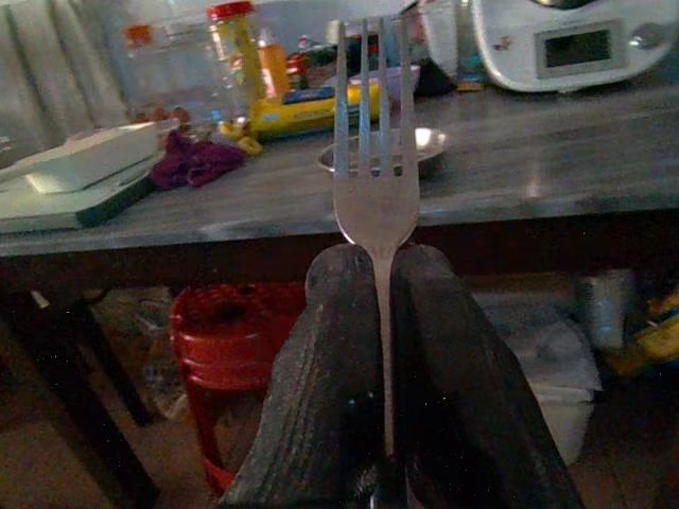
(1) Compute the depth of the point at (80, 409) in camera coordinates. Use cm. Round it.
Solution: Roughly 81 cm.
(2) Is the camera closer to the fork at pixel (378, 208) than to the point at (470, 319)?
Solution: No
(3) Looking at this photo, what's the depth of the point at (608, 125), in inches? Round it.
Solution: About 20 in.
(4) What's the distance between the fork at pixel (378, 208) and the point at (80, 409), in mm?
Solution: That's roughly 906 mm.
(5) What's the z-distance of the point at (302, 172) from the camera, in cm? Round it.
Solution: About 56 cm.
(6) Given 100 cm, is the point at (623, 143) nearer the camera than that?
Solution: Yes
